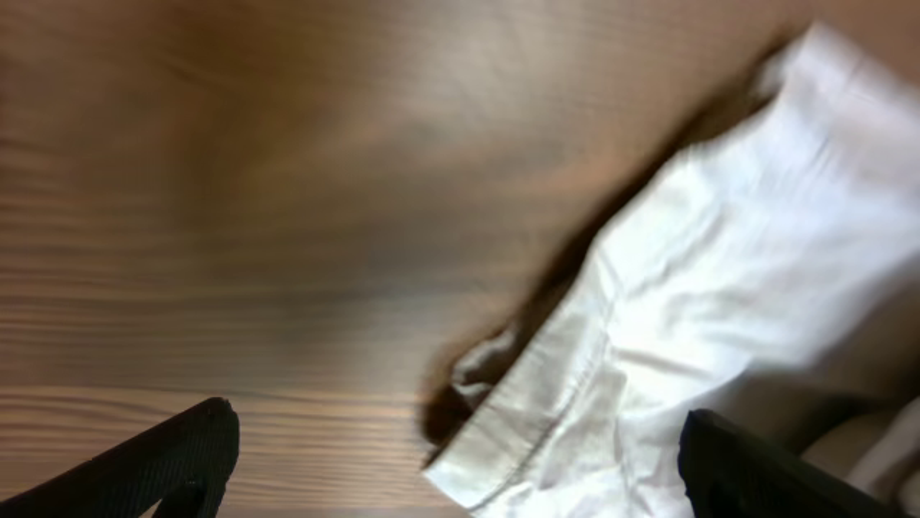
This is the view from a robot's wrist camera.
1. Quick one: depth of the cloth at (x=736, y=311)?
about 21.0cm
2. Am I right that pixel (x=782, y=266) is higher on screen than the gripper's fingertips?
yes
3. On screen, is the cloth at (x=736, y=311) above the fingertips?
yes
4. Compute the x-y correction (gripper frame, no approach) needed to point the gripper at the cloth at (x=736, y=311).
right: 12.5cm, down: 4.1cm
